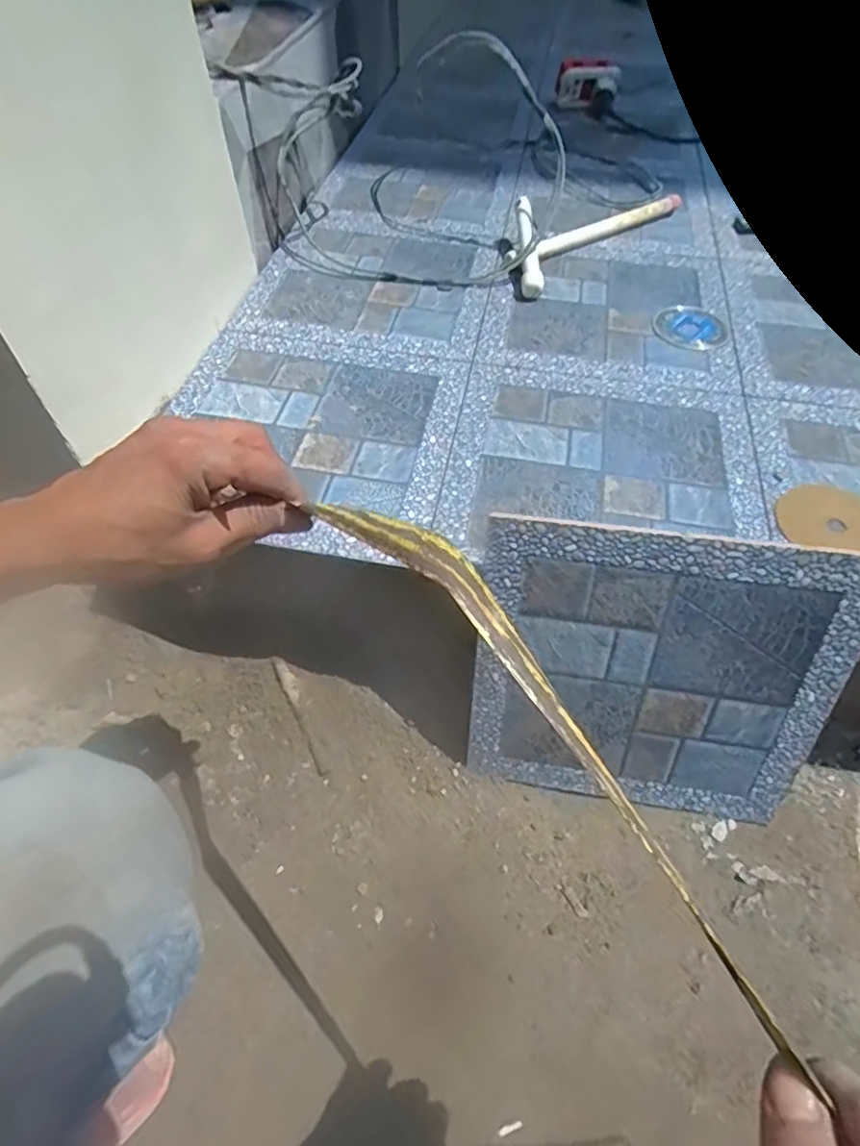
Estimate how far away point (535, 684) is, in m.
0.215
